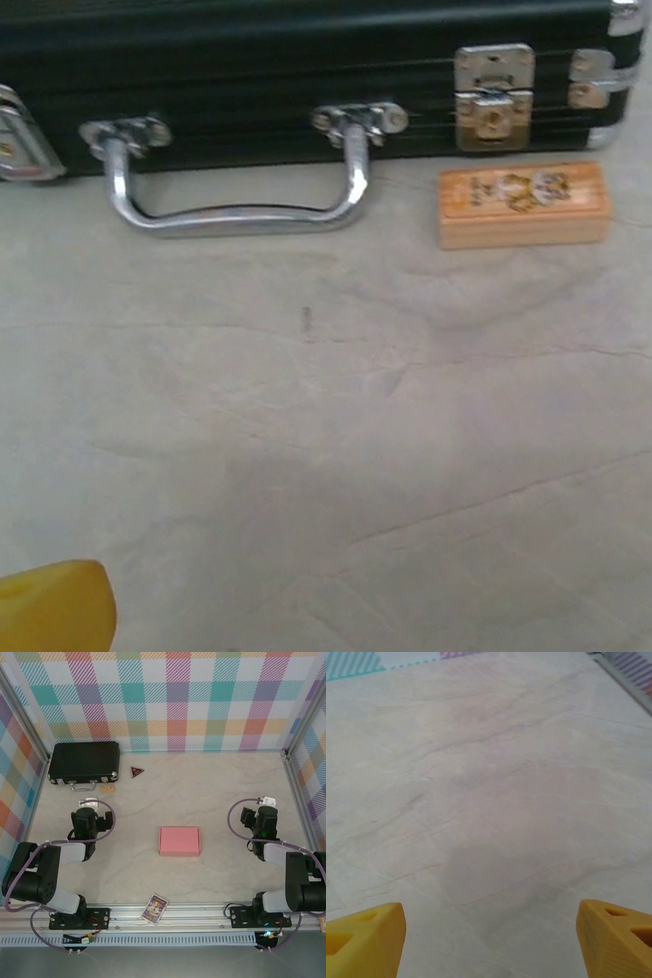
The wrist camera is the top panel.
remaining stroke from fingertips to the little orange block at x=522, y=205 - 15 cm
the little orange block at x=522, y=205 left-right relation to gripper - Right
